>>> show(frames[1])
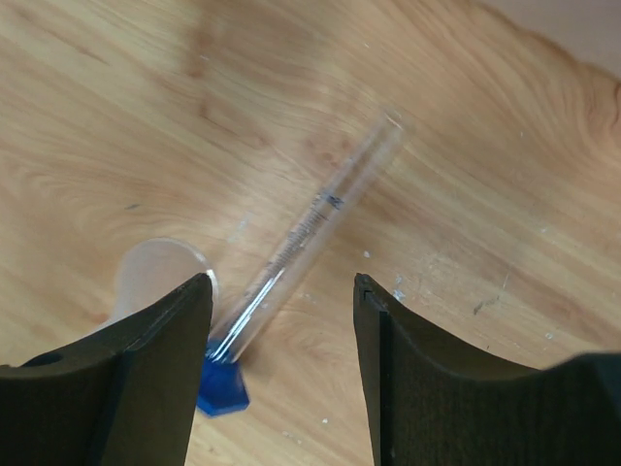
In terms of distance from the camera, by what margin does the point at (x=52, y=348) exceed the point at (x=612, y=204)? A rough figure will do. 52 mm
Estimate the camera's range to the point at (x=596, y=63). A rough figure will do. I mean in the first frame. 196 mm
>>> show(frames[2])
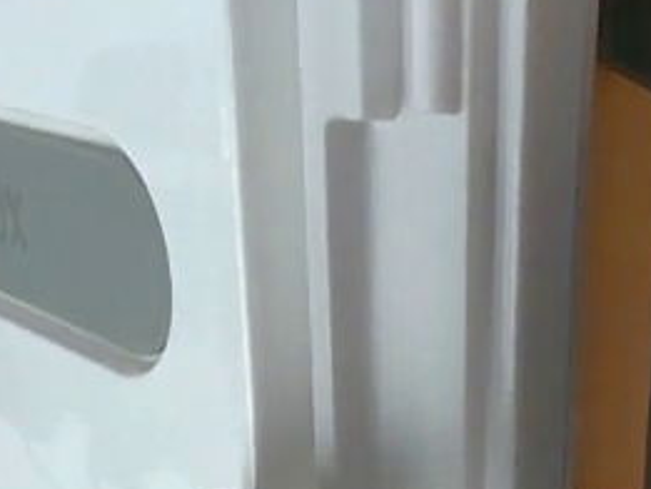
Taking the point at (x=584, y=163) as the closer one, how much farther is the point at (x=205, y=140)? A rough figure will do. 31 mm
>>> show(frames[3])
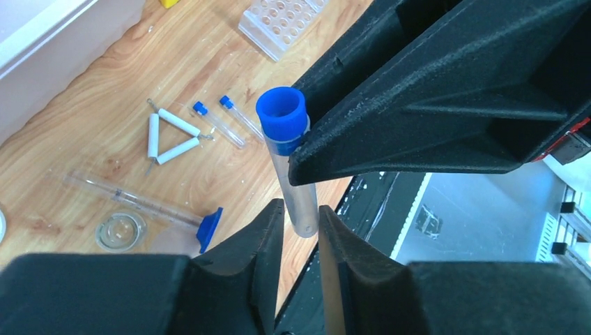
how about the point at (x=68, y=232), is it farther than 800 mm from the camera Nope
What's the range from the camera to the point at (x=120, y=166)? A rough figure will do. 350 mm
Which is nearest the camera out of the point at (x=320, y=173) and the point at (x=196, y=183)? The point at (x=320, y=173)
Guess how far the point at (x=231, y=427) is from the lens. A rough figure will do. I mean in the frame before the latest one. 154 mm
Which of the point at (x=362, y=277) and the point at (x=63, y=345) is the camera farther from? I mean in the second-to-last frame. The point at (x=63, y=345)
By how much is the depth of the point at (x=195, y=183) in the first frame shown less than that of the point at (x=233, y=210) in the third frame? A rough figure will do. 168 mm
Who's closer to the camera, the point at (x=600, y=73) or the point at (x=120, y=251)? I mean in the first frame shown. The point at (x=600, y=73)
